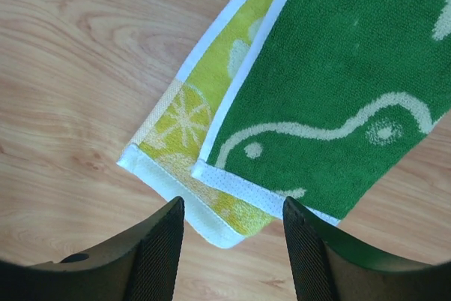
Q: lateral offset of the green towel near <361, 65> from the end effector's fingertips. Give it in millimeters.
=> right: 72 millimeters
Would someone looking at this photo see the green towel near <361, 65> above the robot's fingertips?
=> yes
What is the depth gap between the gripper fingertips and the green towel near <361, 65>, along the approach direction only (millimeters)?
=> 65 millimeters
